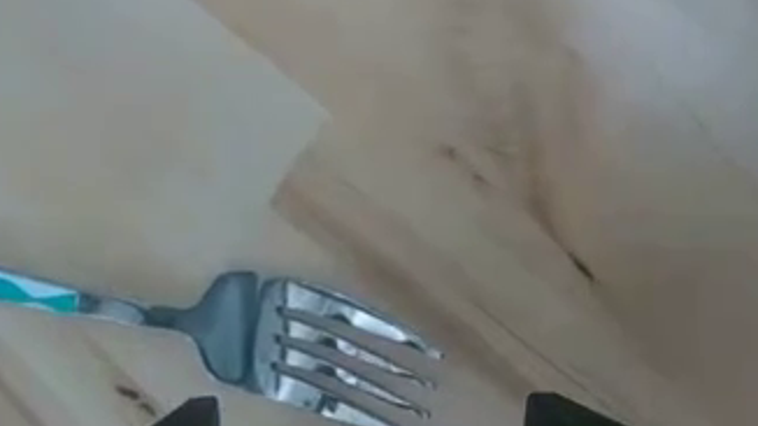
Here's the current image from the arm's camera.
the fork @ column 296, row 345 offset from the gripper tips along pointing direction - 3 cm
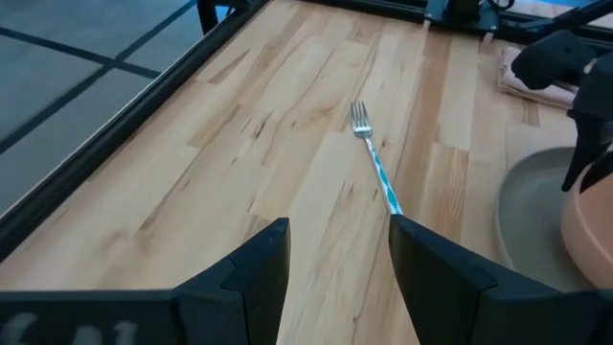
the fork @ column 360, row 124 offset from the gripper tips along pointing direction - 31 cm
